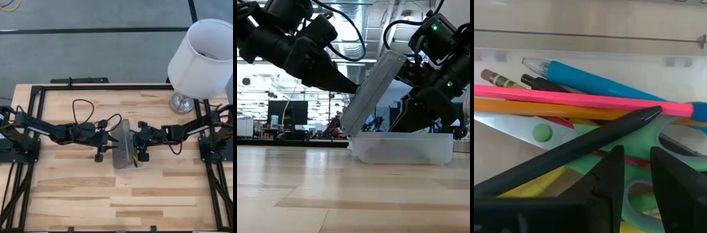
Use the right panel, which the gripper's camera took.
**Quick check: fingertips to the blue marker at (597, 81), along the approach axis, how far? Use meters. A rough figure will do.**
It's 0.03 meters.

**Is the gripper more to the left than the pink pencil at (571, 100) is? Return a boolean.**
false

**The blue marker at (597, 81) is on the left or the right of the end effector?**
I'm going with left.

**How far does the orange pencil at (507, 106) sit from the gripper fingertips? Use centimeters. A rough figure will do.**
7 centimeters away.

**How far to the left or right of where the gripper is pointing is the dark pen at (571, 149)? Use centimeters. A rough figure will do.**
For the dark pen at (571, 149): 3 centimeters left.

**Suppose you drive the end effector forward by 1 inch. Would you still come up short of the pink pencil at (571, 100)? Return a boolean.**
false

